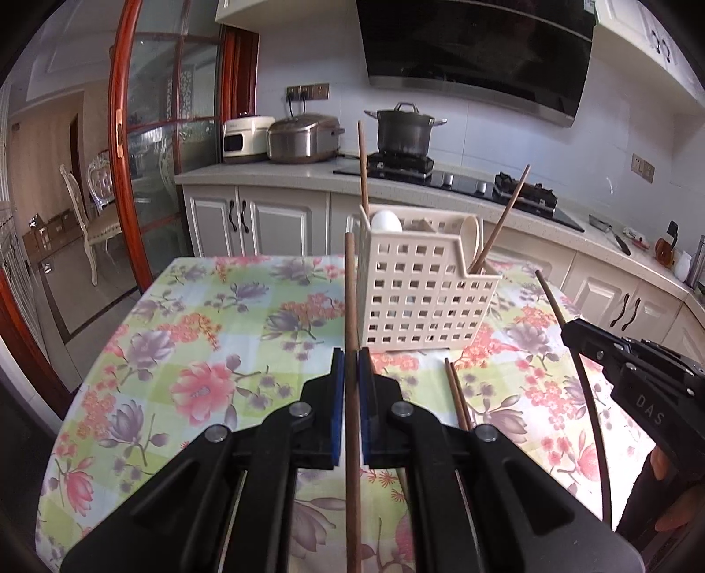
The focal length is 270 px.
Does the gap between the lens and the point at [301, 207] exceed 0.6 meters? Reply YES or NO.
YES.
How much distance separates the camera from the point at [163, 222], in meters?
1.128 meters.
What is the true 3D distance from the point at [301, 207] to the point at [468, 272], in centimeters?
~66.1 centimeters
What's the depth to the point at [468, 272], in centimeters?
Depth: 29.2 centimeters.
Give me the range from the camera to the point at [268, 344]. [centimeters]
Close to 30.6 centimeters.
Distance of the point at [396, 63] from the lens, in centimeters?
80.3 centimeters or so.
